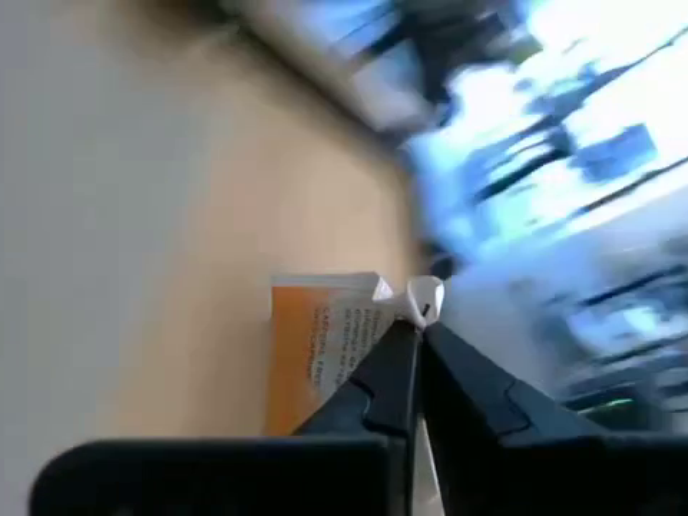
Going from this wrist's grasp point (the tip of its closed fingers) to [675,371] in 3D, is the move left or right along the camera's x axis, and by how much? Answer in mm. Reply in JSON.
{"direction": "right", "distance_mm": 1994}

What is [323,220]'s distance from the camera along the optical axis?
18.17 inches

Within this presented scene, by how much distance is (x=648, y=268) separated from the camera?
2919 mm

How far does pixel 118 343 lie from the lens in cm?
27.5

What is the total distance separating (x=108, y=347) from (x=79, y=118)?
15.5cm

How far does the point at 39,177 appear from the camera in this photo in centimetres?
28.3

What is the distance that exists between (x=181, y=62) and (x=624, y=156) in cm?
323.5

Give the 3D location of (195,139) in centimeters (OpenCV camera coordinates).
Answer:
(-11.8, -9.5, 38.5)

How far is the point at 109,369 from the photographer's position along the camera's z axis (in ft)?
0.873

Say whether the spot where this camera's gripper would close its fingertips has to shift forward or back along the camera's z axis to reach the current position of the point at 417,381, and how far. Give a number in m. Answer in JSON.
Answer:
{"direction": "back", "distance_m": 0.028}

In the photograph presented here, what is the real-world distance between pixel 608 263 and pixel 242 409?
3.338m

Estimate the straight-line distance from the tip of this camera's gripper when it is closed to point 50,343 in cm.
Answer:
22.4

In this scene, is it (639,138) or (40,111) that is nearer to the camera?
(40,111)

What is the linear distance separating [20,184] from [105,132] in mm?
71

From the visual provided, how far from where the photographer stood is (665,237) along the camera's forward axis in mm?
2903

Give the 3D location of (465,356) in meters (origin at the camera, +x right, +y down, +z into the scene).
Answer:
(0.022, 0.018, 0.082)

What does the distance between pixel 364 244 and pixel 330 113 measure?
171mm

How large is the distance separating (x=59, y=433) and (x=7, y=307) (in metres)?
0.068

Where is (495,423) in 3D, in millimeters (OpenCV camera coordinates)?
(20, 22, 59)

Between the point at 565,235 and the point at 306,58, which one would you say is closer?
the point at 306,58

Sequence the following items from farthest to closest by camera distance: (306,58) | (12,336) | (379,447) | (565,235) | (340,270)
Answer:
(565,235)
(306,58)
(340,270)
(12,336)
(379,447)

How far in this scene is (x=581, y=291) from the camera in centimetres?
313.1

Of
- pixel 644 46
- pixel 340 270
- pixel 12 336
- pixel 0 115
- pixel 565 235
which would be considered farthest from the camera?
pixel 565 235

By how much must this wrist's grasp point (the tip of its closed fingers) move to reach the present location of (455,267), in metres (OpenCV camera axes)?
(0.129, -0.007, 0.498)

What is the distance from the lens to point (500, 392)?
0.223 ft

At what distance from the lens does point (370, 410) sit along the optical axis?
0.064m
